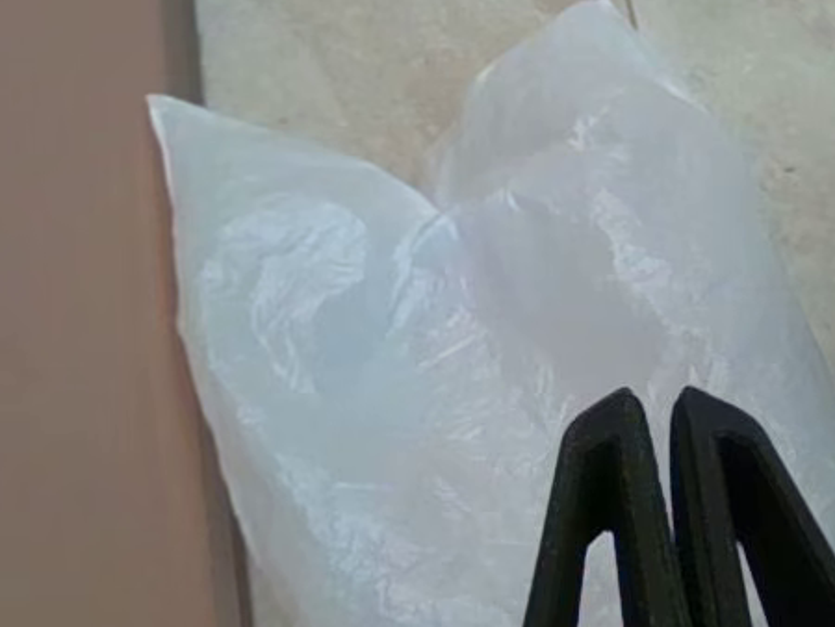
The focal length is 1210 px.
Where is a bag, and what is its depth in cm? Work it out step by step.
Position in the image: (416, 325)
Opposite edges: (233, 502), (806, 325)
Apparent size = √((806 − 233)² + (502 − 325)²) = 600 px
Physical size ≈ 31.2 cm
Depth = focal length × physical size / apparent size = 1210 × 31.2 / 600 = 62.9 cm
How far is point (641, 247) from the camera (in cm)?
65.1
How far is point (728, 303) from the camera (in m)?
0.642
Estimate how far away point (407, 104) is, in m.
0.797
